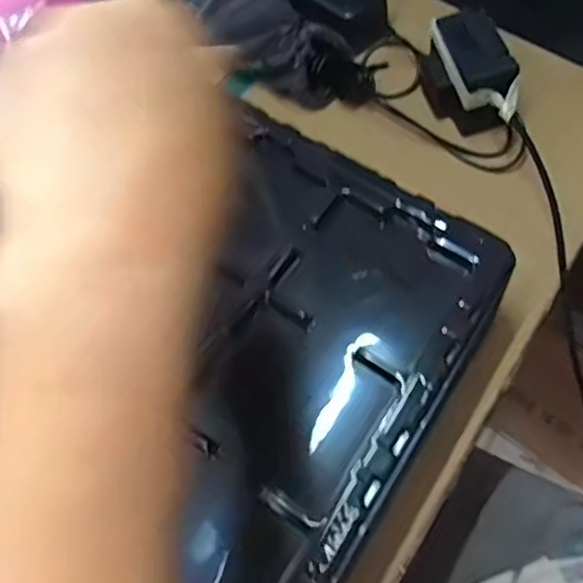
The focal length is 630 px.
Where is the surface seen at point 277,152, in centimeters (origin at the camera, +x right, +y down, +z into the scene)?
(-0.9, -9.3, 41.6)

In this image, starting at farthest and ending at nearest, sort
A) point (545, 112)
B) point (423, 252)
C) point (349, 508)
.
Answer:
point (545, 112) → point (423, 252) → point (349, 508)

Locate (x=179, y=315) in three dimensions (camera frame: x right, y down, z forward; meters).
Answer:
(-0.027, 0.005, 0.166)

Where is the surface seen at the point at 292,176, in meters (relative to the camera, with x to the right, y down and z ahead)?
(0.002, -0.077, 0.411)

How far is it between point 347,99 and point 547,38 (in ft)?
0.633

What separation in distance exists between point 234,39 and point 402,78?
0.153 metres

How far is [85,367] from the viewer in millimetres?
163

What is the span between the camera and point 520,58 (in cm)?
52.8

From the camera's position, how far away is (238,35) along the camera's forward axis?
1.738 ft

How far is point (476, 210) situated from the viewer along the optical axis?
50.0cm

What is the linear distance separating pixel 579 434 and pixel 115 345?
2.975 ft

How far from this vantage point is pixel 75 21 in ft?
0.634

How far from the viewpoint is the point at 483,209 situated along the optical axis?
19.58 inches

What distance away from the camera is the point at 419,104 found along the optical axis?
0.525 meters

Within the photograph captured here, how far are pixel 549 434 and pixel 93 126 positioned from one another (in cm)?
95.8

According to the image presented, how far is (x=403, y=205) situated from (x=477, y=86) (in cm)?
13.8

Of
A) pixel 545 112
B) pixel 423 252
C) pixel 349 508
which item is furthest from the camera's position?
pixel 545 112

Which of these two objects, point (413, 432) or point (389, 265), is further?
point (389, 265)

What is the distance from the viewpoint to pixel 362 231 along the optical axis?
1.306 ft

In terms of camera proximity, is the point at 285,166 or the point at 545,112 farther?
the point at 545,112

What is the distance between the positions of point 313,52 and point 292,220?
17.9cm

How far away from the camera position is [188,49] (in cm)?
19.0
